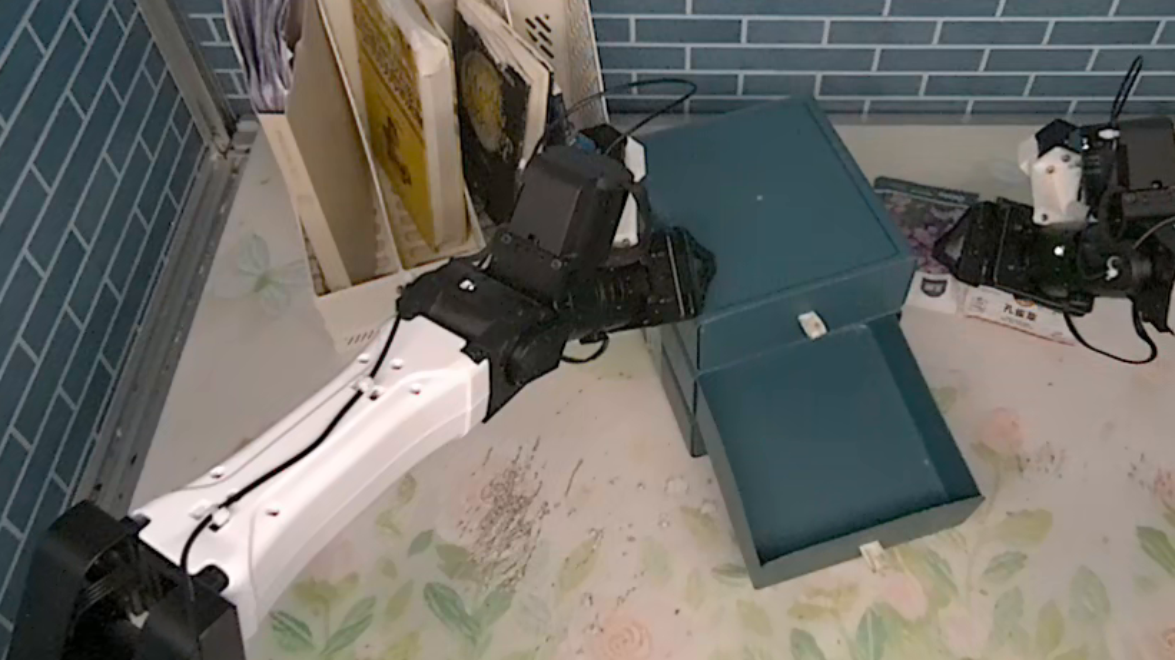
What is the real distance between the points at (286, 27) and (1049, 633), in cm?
81.2
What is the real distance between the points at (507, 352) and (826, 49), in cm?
71.6
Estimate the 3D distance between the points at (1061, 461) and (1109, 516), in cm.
6.0
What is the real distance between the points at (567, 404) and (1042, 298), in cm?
44.4
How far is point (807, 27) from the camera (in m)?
1.18
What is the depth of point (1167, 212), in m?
0.72
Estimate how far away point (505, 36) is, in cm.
101.0
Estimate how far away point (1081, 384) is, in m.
1.02
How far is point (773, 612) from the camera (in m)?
0.88
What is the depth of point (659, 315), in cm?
73.6
